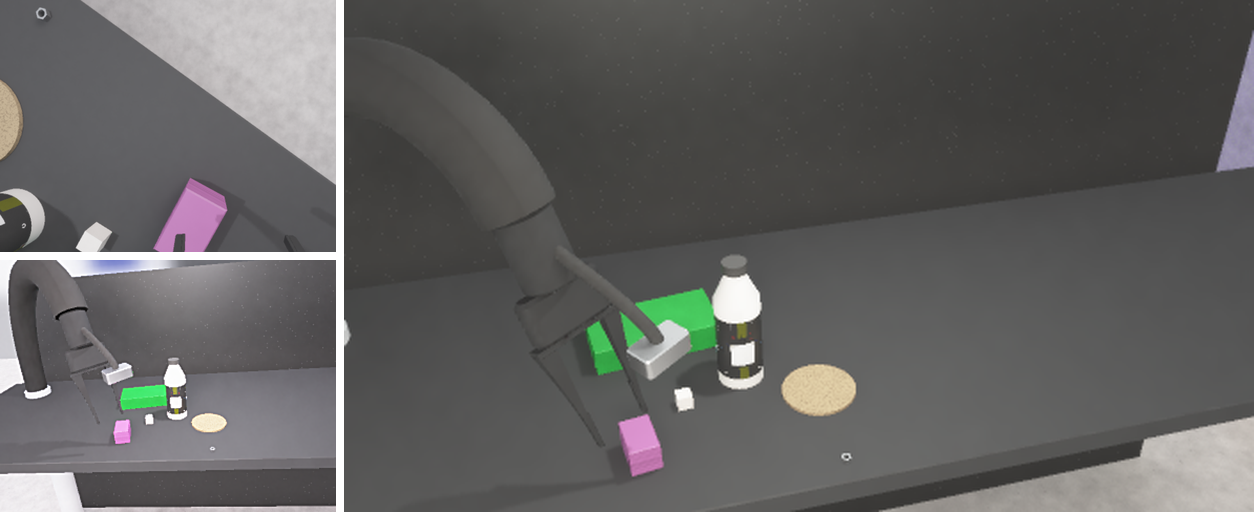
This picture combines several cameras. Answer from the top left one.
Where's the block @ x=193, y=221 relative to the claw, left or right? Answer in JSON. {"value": "left"}
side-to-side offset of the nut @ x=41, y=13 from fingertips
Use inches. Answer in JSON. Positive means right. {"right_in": -6.5}
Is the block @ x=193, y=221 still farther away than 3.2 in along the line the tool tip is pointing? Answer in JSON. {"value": false}
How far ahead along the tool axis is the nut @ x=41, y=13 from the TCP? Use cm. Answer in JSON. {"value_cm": 13.3}
